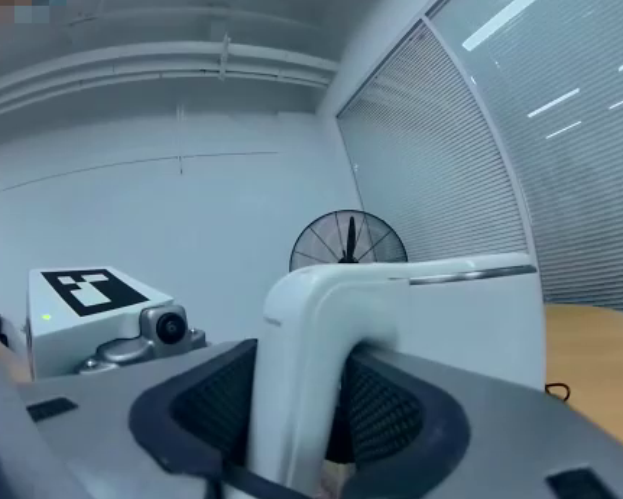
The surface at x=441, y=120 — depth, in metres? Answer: 0.96
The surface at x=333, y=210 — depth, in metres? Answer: 1.78
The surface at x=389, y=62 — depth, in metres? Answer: 1.10
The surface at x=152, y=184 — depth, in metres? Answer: 1.31
